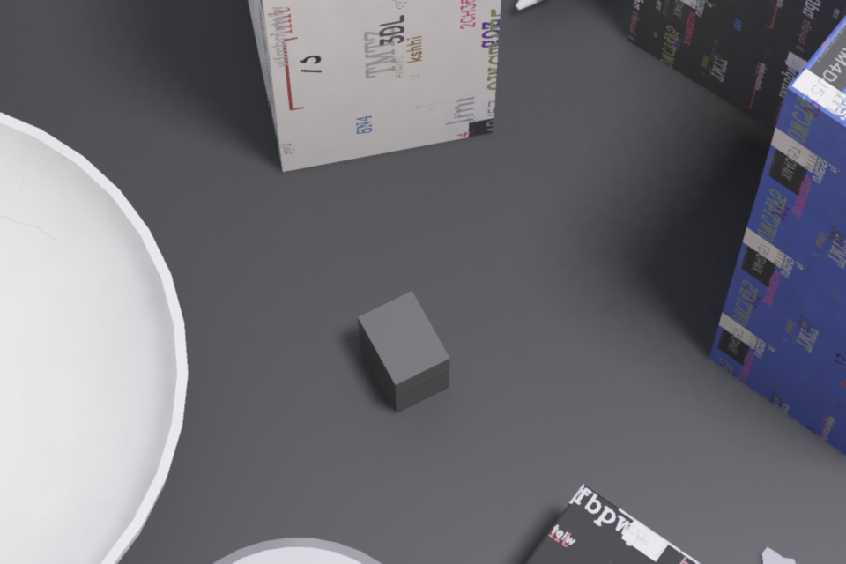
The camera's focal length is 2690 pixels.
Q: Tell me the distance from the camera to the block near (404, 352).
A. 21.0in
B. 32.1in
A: B
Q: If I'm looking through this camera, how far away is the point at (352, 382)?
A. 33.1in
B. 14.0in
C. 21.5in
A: A
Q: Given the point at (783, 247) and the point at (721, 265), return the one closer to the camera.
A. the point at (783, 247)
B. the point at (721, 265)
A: A
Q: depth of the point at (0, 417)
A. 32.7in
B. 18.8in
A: A
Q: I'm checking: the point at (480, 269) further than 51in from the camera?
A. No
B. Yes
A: A
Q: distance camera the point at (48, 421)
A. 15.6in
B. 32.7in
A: B
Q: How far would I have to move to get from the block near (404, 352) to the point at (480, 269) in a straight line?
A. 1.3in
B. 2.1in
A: B
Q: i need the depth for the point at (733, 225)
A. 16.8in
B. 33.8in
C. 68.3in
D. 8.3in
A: B
